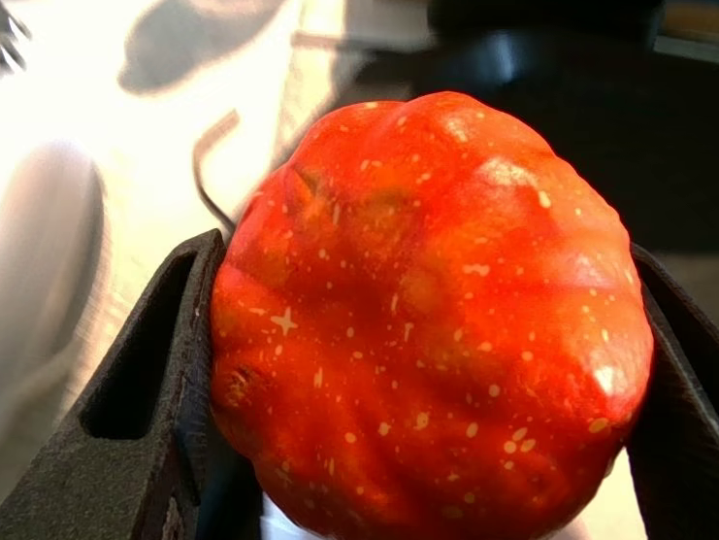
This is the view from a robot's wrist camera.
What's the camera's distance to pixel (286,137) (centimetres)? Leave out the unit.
25.0
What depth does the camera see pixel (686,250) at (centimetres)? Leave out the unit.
19.6
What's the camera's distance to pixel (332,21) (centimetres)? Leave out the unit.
29.6
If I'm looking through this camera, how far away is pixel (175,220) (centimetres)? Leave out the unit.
22.6
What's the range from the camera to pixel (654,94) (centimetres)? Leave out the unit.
23.4
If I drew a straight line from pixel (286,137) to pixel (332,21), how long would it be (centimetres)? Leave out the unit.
8.1
